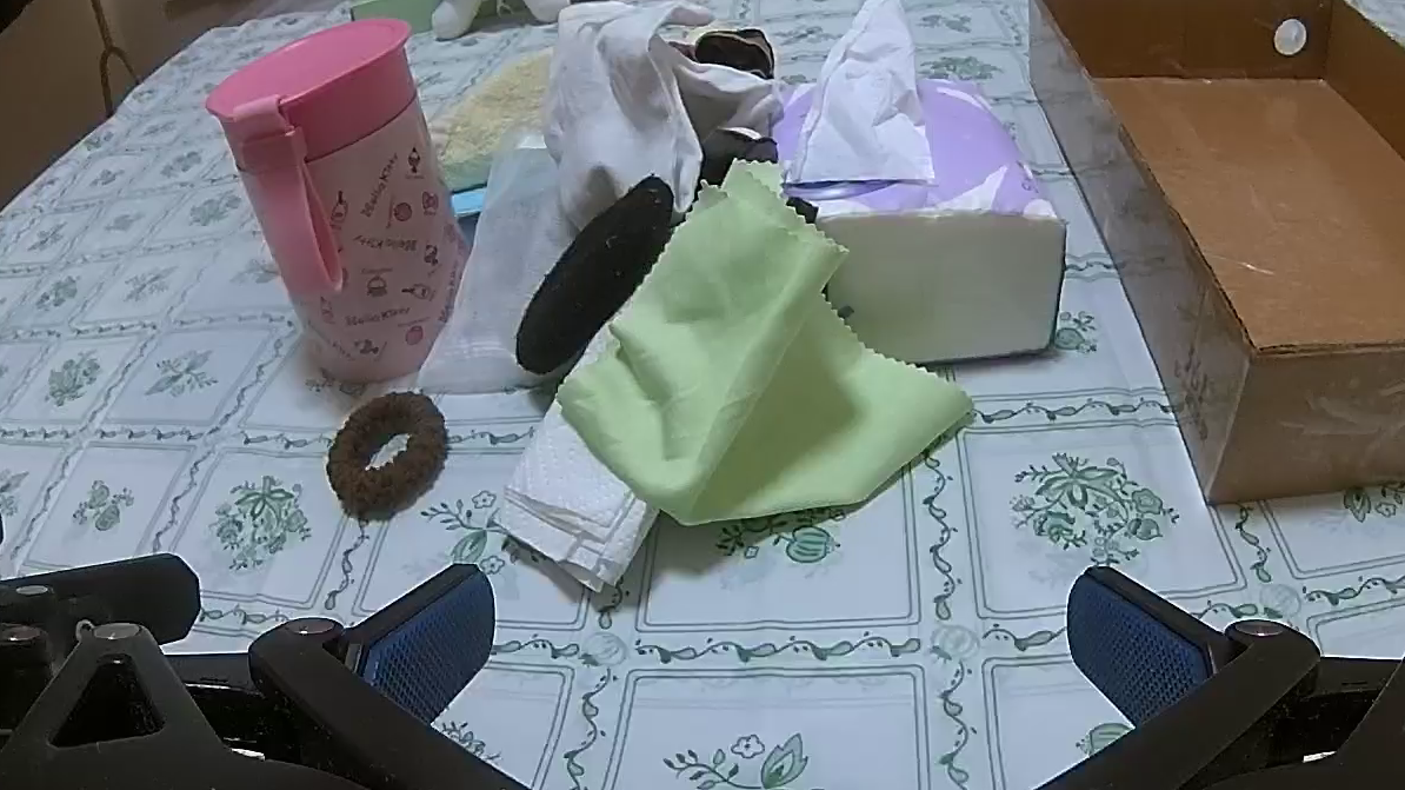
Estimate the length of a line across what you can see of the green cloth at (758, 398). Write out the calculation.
Actual size ≈ 9.5 cm
Opposite edges: (651, 270), (847, 504)
Size in pixels = √((847 - 651)² + (504 - 270)²) = 305 px
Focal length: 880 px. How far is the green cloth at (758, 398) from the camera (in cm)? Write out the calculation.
Depth = focal length · actual size / size in pixels = 880 · 9.5 / 305 = 27.4 cm
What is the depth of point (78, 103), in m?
1.293
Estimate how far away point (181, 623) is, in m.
0.149
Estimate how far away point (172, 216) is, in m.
0.506
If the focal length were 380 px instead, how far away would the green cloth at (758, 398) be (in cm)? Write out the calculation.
Depth = focal length · actual size / size in pixels = 380 · 9.5 / 305 = 11.8 cm
